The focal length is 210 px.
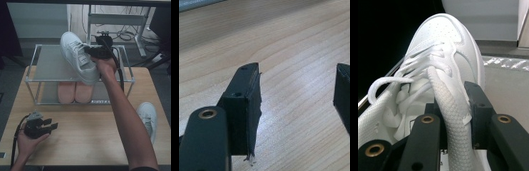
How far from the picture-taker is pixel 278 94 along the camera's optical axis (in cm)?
17.3

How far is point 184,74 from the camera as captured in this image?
0.169 meters

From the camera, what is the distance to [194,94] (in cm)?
16.2

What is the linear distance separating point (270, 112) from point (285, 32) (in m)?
0.092

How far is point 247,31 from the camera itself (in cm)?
20.4

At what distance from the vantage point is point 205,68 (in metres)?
0.175

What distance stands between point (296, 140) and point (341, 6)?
188 millimetres

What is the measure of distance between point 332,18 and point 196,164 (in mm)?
228

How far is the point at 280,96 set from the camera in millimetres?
172

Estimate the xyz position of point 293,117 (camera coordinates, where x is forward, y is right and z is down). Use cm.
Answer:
(16.4, 2.4, 2.5)

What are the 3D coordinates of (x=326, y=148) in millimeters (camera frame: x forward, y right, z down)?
(155, 47, 48)

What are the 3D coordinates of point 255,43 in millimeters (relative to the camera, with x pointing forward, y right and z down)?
(197, -8, -39)

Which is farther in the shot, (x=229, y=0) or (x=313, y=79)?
(x=229, y=0)

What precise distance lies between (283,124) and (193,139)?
3.99 inches

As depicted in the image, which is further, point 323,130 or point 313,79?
point 313,79

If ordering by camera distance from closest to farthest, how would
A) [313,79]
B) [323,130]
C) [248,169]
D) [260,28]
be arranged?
[248,169] < [323,130] < [313,79] < [260,28]

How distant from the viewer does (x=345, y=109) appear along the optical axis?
0.305ft

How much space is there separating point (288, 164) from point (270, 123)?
0.106ft

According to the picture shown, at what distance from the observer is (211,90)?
0.543 ft

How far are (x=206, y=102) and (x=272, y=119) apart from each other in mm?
51

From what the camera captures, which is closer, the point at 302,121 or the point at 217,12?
the point at 302,121

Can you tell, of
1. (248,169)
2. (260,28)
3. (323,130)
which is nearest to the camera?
(248,169)

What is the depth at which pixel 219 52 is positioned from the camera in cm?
18.6
